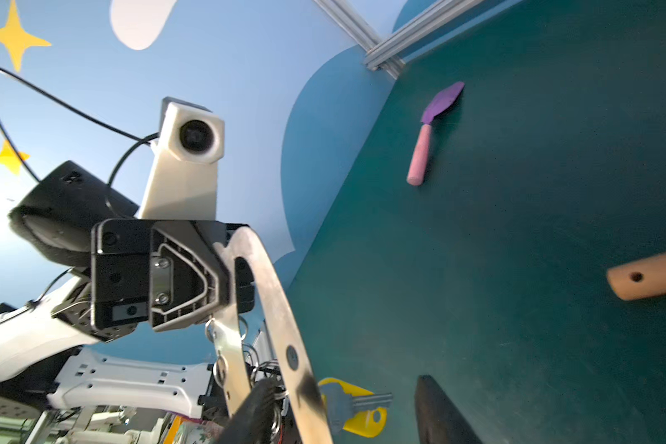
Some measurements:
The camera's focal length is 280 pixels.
The separation between the fingertips and the pink handle @ 421,150 measures 43.8 cm.
Moving straight along its axis, the tool tip reaches the level of the wooden handle @ 663,272 after 8.8 cm.
Measured against the claw, the wooden handle @ 663,272 lies right.
